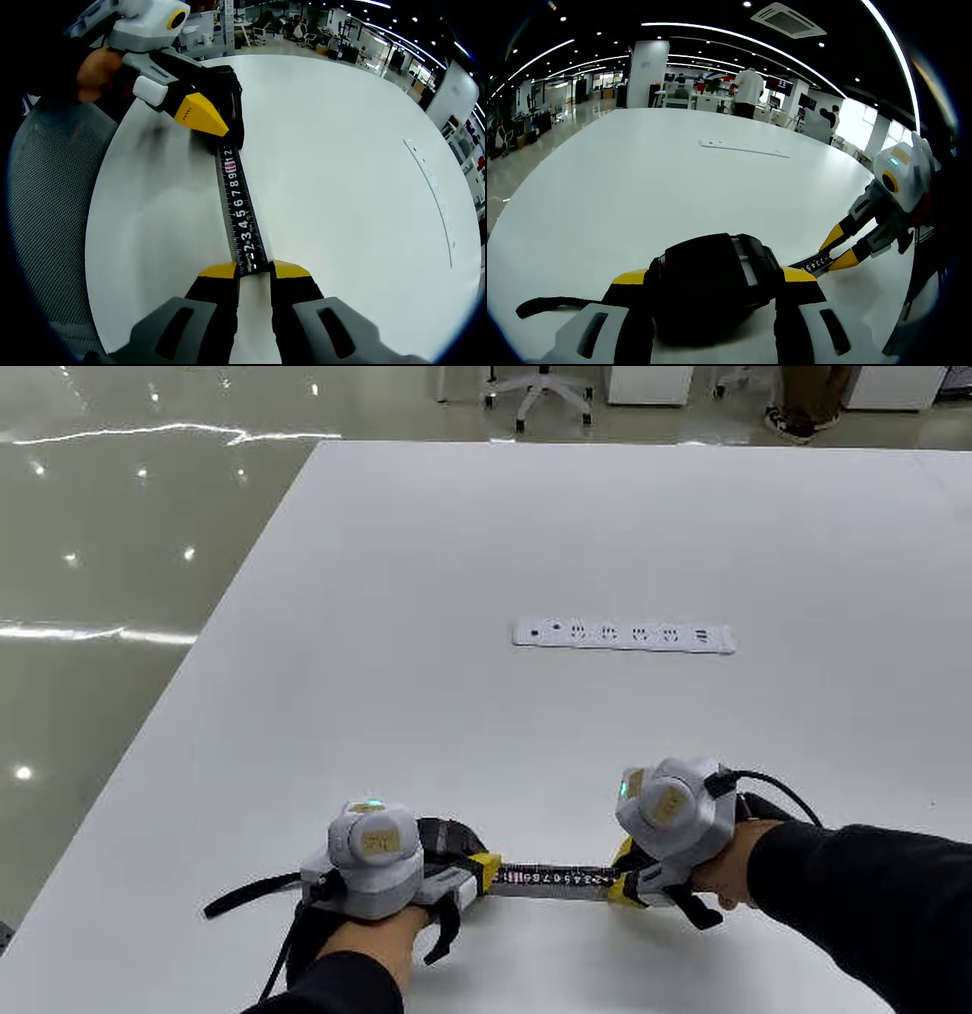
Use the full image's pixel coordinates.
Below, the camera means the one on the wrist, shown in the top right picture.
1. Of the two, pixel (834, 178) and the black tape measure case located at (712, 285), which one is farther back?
Probably pixel (834, 178).
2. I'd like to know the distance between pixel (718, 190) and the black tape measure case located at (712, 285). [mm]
About 186mm apart.
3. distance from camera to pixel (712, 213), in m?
0.207m, roughly.
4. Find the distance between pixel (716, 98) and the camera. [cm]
It's roughly 274.5cm from the lens.
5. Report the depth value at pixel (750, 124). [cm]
It's 71.3cm away.
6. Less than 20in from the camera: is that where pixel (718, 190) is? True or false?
True
